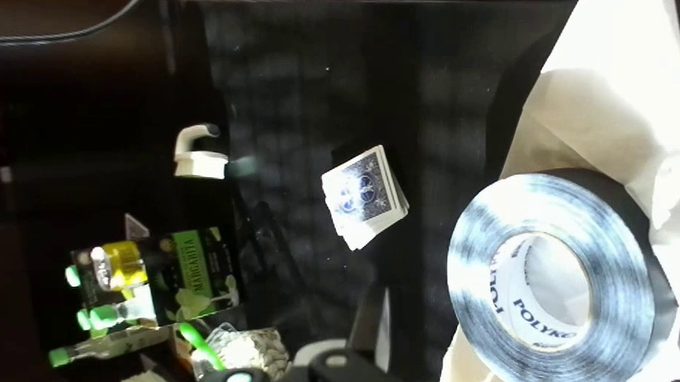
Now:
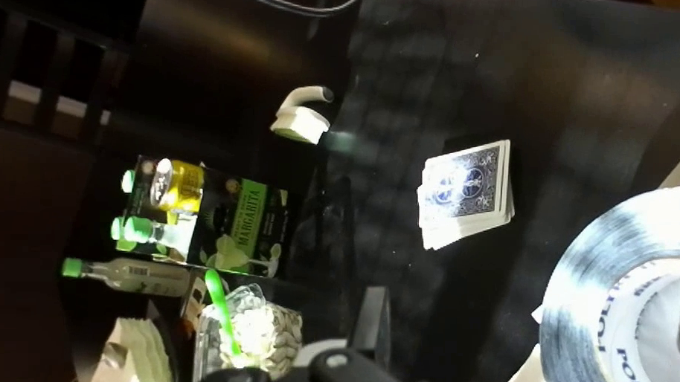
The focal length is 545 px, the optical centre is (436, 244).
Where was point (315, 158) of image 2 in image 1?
[227, 190]
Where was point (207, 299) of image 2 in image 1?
[191, 343]
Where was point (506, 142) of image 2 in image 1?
[379, 147]
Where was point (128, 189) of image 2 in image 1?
[76, 284]
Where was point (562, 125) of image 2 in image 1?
[418, 121]
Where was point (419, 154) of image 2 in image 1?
[315, 168]
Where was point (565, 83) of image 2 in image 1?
[408, 83]
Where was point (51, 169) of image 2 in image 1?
out of view
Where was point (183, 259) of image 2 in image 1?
[154, 324]
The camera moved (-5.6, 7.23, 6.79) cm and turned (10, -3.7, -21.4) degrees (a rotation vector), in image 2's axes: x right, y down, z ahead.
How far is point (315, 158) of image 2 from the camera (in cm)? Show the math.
In image 1: (227, 190)
Lens distortion: small
With the camera's turn undone = (227, 190) rotated by (-10, 3.7, 21.4) degrees = (284, 220)
Disparity in y = 220 - 158 = 62 px
Pixels from centre = 220 - 244 = -24 px
Depth = (focal length · move down - pixels from centre · move ahead) / disparity = (545 · 7.23 - (-24) · 6.79) / 62 = (3940.35 - (-162.96)) / 62 = 4103.31 / 62 = 66.2 cm
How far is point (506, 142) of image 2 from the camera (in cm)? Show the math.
In image 1: (379, 147)
Lens distortion: small
With the camera's turn undone = (379, 147) rotated by (-10, 3.7, 21.4) degrees = (435, 234)
Disparity in y = 234 - 142 = 92 px
Pixels from centre = 234 - 244 = -10 px
Depth = (focal length · move down - pixels from centre · move ahead) / disparity = (545 · 7.23 - (-10) · 6.79) / 92 = (3940.35 - (-67.9)) / 92 = 4008.25 / 92 = 43.6 cm
